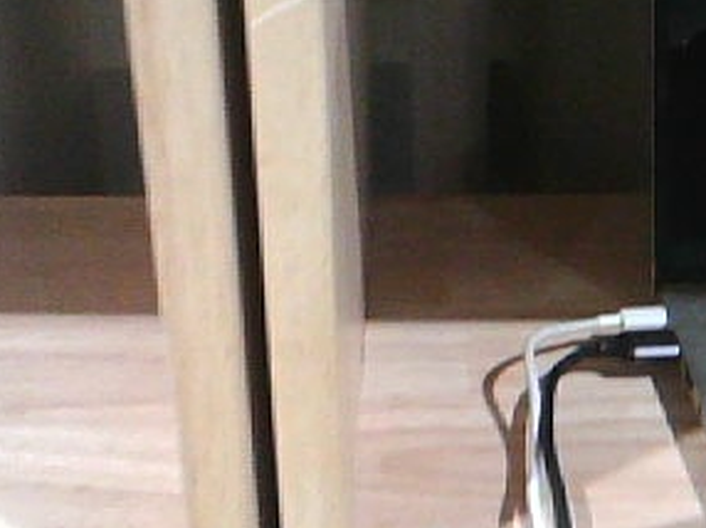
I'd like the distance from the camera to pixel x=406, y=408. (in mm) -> 429
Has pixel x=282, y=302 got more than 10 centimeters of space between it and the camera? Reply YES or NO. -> YES
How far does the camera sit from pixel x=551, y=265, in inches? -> 20.7
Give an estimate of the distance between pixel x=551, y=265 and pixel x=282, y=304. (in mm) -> 252
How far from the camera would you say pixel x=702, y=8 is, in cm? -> 46.7
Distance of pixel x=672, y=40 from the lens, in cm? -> 46.9
